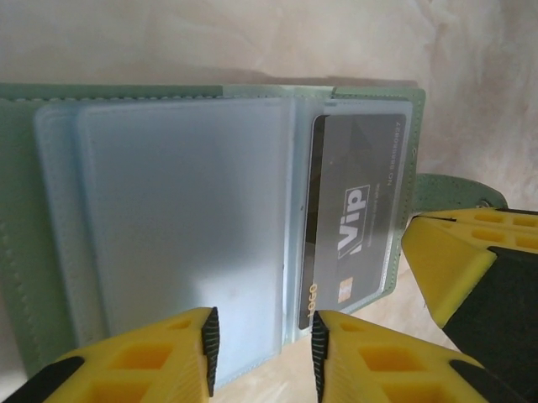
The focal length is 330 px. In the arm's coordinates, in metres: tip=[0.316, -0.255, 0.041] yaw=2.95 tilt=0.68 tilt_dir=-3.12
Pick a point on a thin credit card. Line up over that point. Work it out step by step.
Thin credit card: pixel (356, 157)
Where the gripper would land: (228, 293)
Error right in the image: about 0.057 m
Error up in the image: about 0.040 m
Image right, in the arm's axes = (cos(yaw), sin(yaw)) = (cos(2.95), sin(2.95)) = (-0.982, 0.190)
Image up, in the arm's axes = (-sin(yaw), cos(yaw)) = (-0.190, -0.982)
Move = error right * image right + error up * image up = 0.057 * (-0.982, 0.190) + 0.040 * (-0.190, -0.982) = (-0.064, -0.028) m
Goal = tip + move = (0.316, -0.255) + (-0.064, -0.028) = (0.252, -0.283) m
Length of the move = sqrt((-0.064)^2 + (-0.028)^2) = 0.070 m
Lined up before moving (within 0.02 m)? 0.070 >= 0.02, so no
